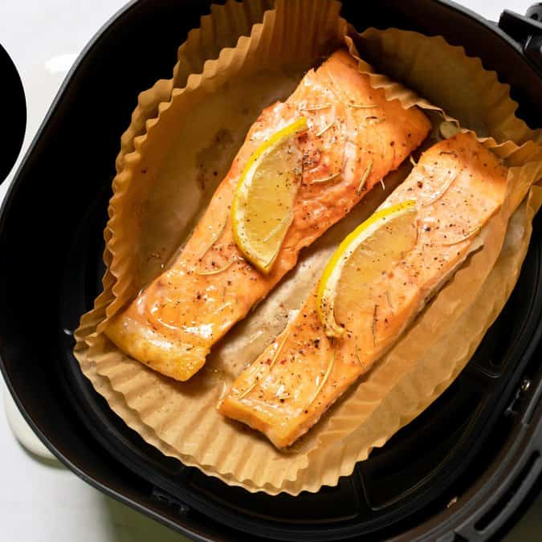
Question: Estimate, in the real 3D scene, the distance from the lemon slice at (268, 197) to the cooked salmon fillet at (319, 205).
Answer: 24 mm

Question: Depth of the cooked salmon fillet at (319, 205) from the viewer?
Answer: 485 mm

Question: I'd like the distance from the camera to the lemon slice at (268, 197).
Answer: 474 mm

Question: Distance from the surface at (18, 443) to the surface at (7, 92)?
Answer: 158 mm

